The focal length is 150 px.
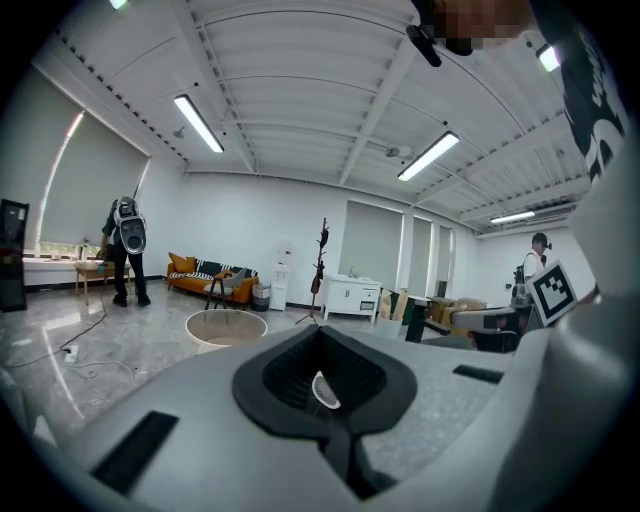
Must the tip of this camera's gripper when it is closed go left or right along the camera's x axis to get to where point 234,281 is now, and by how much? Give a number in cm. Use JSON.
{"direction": "left", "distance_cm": 108.9}

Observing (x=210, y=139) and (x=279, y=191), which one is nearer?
(x=210, y=139)

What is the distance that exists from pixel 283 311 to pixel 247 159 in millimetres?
2965

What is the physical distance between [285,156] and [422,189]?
3.003 metres

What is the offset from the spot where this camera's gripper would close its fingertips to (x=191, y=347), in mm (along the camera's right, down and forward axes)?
(-1243, 855, 945)

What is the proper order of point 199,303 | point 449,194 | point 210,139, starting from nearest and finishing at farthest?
point 210,139
point 199,303
point 449,194

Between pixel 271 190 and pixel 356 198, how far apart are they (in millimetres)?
1922

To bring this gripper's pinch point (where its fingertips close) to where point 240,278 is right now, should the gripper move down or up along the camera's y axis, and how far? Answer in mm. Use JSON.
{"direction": "down", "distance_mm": 277}

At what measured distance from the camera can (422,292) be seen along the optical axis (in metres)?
3.448

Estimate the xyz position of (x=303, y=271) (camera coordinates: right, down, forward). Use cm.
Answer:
(-32.6, 36.6, 307.1)

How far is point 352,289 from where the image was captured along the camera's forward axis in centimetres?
265.2

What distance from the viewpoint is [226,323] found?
121.9cm

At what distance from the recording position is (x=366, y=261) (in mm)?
3290

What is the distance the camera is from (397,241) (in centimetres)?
342.0

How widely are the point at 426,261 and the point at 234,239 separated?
4.691 m

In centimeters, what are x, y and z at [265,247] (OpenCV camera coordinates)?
(-111.8, -13.1, 302.8)

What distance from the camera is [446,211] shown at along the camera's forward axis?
10.878 feet

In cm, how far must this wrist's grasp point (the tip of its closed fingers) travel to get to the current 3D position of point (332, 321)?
265.2

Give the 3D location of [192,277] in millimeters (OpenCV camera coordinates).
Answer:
(-2306, 433, 2255)

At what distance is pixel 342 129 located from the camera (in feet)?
5.721

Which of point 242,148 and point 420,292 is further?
point 420,292

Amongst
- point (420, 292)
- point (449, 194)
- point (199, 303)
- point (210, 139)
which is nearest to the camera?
point (210, 139)

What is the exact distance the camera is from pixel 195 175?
2.914 m

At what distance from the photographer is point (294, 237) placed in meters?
3.099

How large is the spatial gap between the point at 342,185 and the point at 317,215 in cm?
84.5

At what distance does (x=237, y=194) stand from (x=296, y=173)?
1405 millimetres

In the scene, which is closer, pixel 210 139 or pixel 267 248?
pixel 210 139
